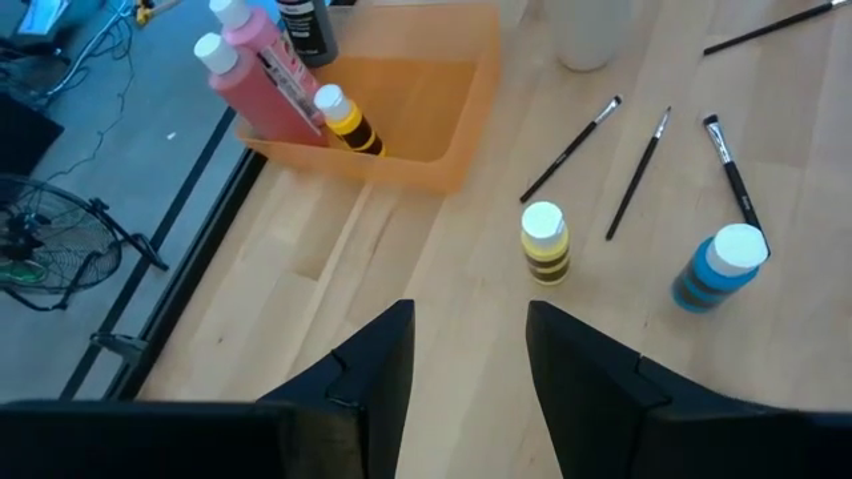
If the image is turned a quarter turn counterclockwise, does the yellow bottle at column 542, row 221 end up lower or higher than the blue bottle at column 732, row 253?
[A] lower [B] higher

A

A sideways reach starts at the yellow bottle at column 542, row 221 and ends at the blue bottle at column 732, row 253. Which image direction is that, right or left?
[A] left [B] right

B

